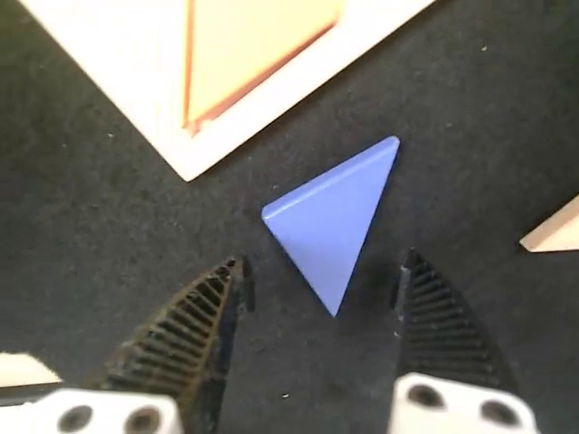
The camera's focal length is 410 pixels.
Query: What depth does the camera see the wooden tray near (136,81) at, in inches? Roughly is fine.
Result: 5
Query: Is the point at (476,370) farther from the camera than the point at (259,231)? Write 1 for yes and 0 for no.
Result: 0
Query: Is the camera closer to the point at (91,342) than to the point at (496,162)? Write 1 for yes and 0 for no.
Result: 0
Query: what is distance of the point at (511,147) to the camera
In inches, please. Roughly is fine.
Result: 5
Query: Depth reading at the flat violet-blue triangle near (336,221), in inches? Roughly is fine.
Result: 5
